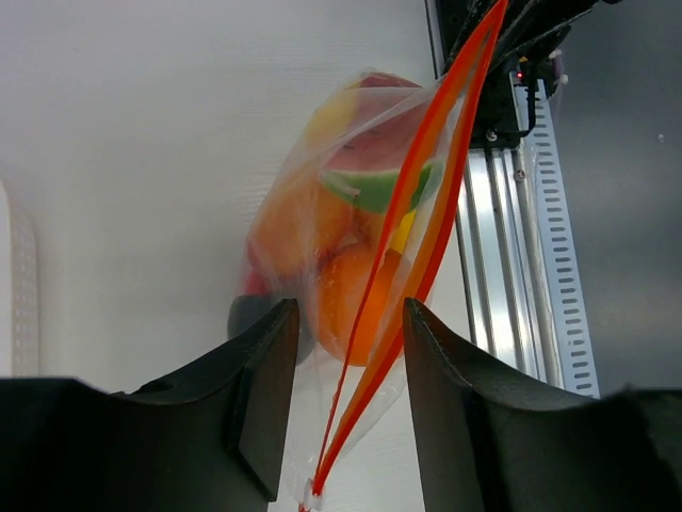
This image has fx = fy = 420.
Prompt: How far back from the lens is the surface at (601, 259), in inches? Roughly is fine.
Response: 18 inches.

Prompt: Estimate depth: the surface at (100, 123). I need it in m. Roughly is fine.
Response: I'd say 0.38 meters.

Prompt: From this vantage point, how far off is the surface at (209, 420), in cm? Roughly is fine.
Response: Close to 6 centimeters.

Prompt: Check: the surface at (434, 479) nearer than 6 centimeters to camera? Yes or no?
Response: No.

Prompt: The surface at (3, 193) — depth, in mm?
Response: Depth: 280 millimeters.

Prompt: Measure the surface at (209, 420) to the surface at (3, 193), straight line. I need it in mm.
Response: 313 millimeters

